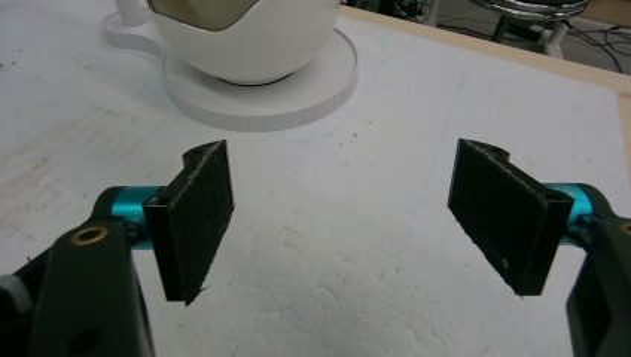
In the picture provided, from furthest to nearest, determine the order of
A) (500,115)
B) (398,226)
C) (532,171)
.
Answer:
(500,115) > (532,171) > (398,226)

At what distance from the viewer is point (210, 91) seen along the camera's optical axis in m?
0.245

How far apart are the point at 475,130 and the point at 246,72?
17.4cm

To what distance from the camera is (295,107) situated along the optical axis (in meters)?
0.235

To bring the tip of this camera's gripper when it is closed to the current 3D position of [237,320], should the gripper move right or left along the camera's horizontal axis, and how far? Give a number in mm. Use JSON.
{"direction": "left", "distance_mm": 45}

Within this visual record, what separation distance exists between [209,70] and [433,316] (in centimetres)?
20.6

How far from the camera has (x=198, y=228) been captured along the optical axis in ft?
0.281

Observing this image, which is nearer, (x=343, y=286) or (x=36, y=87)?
(x=343, y=286)

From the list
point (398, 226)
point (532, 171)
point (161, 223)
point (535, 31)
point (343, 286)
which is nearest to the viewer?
point (161, 223)

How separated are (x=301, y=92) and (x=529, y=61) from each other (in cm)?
24.2

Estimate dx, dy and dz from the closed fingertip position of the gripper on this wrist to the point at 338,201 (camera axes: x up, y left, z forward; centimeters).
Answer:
(-0.8, -0.6, 8.6)

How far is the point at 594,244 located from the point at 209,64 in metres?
0.219

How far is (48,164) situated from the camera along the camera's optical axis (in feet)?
0.690

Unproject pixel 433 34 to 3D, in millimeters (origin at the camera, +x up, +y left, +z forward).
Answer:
(158, -131, 355)

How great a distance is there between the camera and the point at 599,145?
0.782 feet

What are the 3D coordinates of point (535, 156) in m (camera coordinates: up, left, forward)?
(0.015, -0.156, 0.228)

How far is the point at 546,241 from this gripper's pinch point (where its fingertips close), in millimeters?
59

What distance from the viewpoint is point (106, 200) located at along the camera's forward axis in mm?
81

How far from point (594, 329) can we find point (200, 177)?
0.309 ft

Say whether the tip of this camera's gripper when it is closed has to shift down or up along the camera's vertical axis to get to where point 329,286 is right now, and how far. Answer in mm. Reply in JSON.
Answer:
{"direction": "down", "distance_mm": 48}

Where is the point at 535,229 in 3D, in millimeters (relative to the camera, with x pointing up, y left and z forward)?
(-12, -50, 73)

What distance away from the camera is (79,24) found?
0.335 m

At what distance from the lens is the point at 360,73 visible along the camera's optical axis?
0.290 metres

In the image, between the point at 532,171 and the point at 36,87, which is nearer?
the point at 532,171

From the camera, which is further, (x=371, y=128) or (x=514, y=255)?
(x=371, y=128)

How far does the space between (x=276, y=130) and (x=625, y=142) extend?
0.262 metres

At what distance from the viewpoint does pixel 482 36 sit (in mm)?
1684
